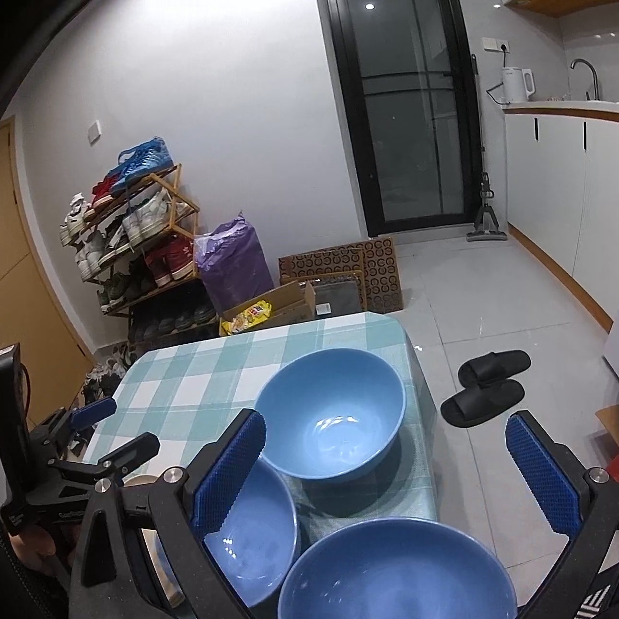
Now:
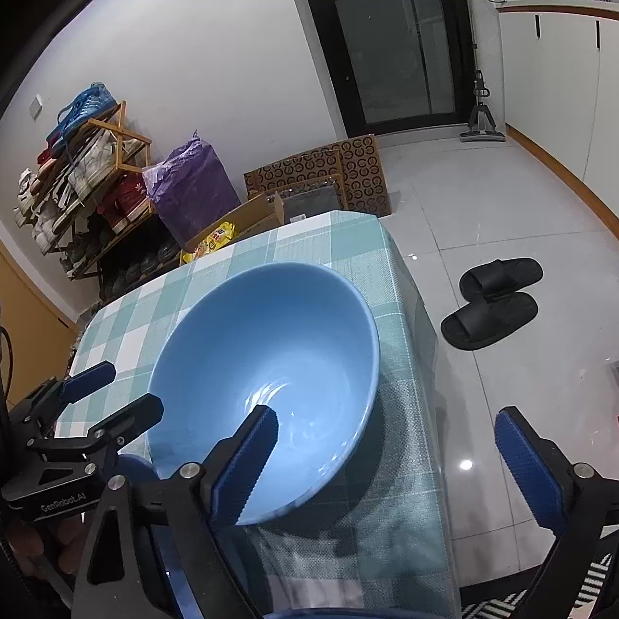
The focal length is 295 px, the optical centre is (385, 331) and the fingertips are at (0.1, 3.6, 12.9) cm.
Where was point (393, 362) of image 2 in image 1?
[408, 414]
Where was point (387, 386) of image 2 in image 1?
[404, 426]
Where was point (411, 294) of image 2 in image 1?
[419, 376]
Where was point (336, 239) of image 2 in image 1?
[370, 334]
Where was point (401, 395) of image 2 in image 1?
[413, 434]
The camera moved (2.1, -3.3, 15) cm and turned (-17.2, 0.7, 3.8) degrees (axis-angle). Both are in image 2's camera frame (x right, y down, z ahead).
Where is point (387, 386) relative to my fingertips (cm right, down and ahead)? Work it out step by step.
Match in image 1: (404, 426)
Lens distortion: too large to triangulate
Depth ≈ 22.7 cm
Right of the camera = (x - centre x) * depth / focal length = (387 - 385) * 22.7 / 295 = 0.2 cm
Down from the camera = (y - centre y) * depth / focal length = (386 - 331) * 22.7 / 295 = 4.2 cm
Offset = (right, down, depth) - fingertips = (0.2, 4.2, 22.7) - (0.1, 3.6, 12.9) = (0.1, 0.6, 9.8) cm
Between the fingers? no
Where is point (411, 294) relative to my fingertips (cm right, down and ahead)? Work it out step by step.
Match in image 1: (419, 376)
Lens distortion: too large to triangulate
Depth ≈ 31.7 cm
Right of the camera ≈ 2.9 cm
Down from the camera ≈ -4.1 cm
Offset = (right, down, depth) - fingertips = (2.9, -4.1, 31.7) - (0.1, 3.6, 12.9) = (2.8, -7.7, 18.8) cm
Between the fingers? no
